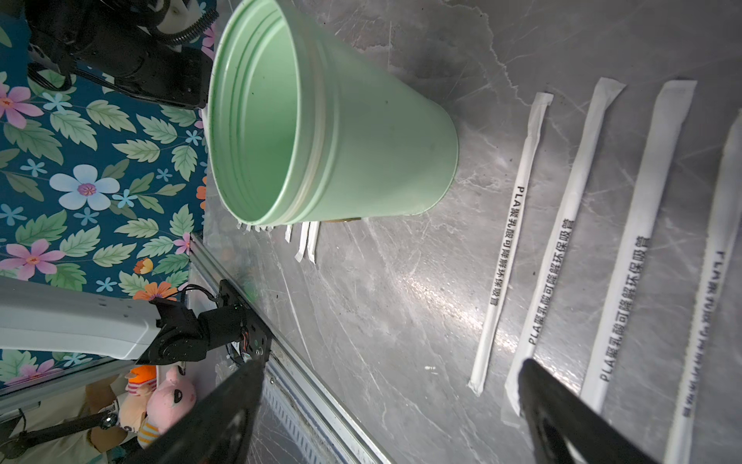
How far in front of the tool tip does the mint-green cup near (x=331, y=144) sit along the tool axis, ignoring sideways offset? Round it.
The mint-green cup near (x=331, y=144) is 6cm ahead.
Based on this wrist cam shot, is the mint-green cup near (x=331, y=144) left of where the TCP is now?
Yes.
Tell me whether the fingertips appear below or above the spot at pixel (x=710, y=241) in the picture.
In the picture, the fingertips are below the spot at pixel (x=710, y=241).
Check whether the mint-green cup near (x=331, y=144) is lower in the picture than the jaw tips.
No.
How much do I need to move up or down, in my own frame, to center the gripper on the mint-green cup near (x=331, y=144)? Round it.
Estimate: 7cm up.
